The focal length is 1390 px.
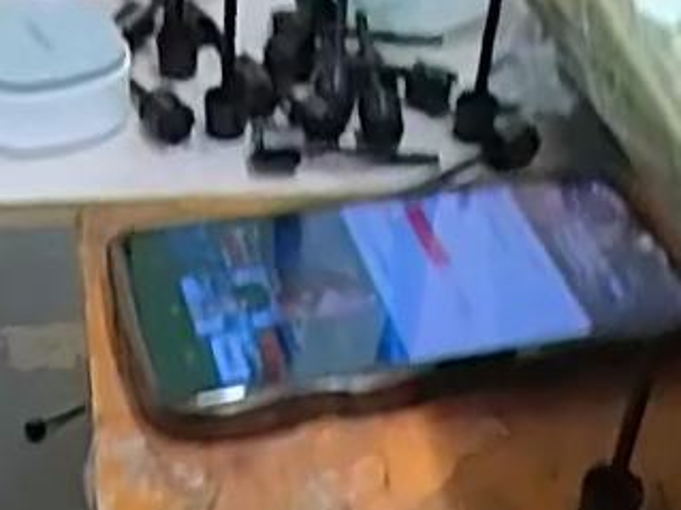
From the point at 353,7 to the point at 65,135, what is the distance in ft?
0.379

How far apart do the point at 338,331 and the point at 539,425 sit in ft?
0.199

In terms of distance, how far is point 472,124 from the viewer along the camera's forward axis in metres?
0.480

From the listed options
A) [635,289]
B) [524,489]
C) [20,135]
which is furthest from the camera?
[20,135]

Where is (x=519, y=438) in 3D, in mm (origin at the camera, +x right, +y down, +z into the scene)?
(48, 50, 373)

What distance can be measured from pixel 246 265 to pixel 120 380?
0.160 ft

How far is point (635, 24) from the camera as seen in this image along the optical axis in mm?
281

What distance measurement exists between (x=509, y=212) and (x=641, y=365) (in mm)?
65

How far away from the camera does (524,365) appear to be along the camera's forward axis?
0.386m

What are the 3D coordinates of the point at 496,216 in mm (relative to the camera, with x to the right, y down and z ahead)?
(47, -12, 421)

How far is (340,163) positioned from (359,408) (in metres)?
0.112

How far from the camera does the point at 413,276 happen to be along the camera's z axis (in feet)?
1.305

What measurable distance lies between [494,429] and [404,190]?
0.322 feet

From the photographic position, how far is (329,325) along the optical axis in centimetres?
38.7

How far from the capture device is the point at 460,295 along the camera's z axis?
1.289 ft

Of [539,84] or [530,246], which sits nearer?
[530,246]

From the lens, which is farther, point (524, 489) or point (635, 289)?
point (635, 289)

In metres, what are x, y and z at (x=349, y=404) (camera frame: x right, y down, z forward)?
(0.002, 0.040, 0.371)

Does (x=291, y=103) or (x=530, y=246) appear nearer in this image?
(x=530, y=246)

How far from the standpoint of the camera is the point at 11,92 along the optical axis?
44.7 centimetres

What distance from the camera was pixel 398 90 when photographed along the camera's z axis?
474 millimetres

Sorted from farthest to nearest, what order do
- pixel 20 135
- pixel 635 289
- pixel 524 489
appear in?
1. pixel 20 135
2. pixel 635 289
3. pixel 524 489

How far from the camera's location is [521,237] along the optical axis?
413 mm
